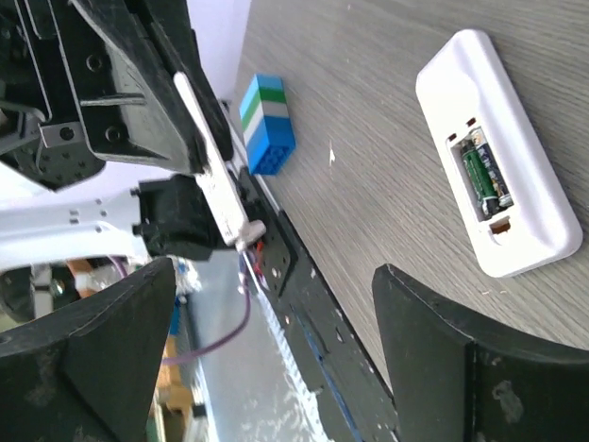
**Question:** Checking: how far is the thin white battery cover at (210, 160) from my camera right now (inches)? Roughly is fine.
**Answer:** about 5 in

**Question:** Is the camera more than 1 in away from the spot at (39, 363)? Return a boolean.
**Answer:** true

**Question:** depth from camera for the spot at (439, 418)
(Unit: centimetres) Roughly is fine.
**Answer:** about 9 cm

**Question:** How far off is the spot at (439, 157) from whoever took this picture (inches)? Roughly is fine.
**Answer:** about 10 in

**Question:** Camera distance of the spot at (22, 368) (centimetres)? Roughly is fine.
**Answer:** about 6 cm

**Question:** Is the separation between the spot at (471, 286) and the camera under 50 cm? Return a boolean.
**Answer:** true

